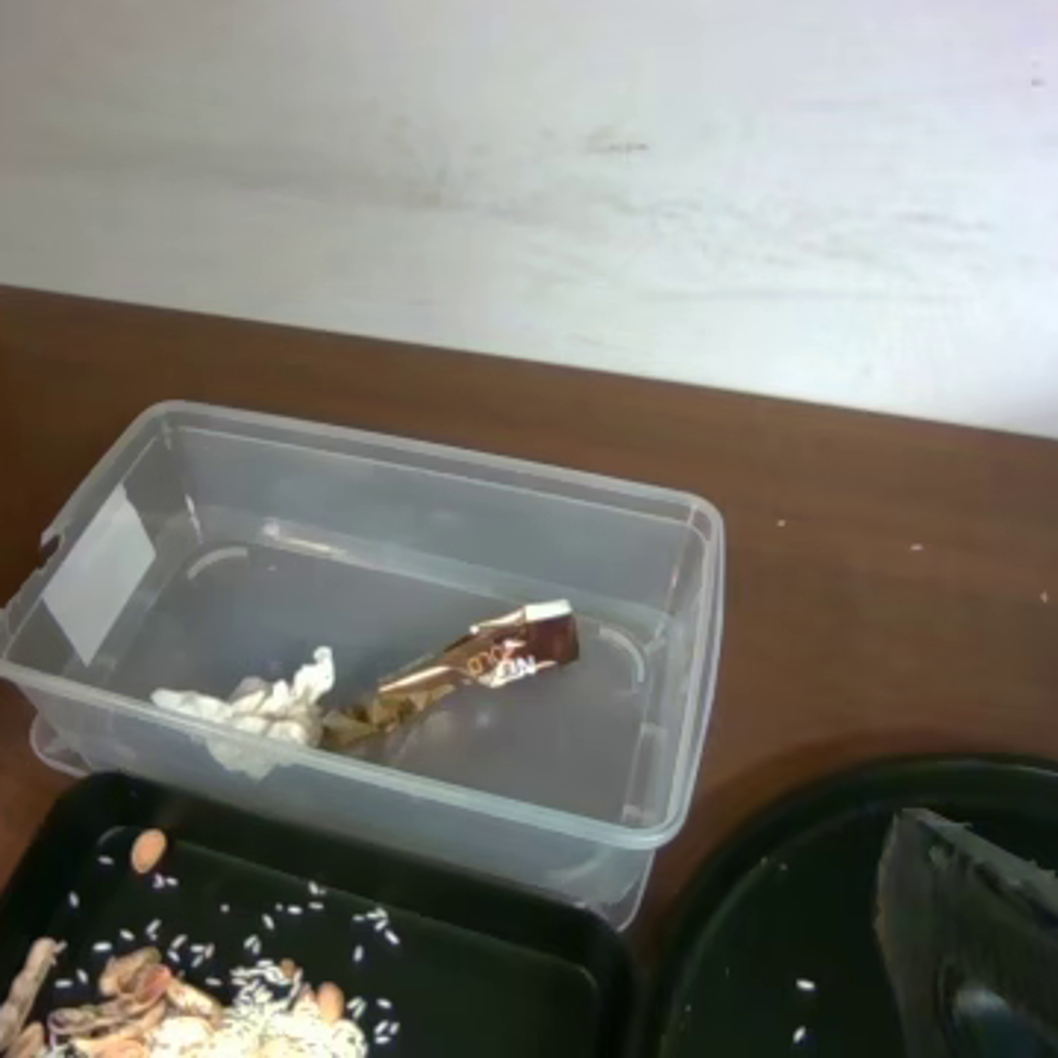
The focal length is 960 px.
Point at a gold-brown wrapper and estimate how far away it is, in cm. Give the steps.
Pixel: (515, 645)
Opposite edges: (324, 719), (574, 624)
Size in the image = √((574 − 324)² + (719 − 624)²) = 267 px
Physical size ≈ 13.9 cm
Distance from the camera = focal length × physical size ÷ size in the image = 960 × 13.9 ÷ 267 = 50.0 cm
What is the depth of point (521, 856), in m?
0.40
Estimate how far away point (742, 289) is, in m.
0.62
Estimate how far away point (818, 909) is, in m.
0.43
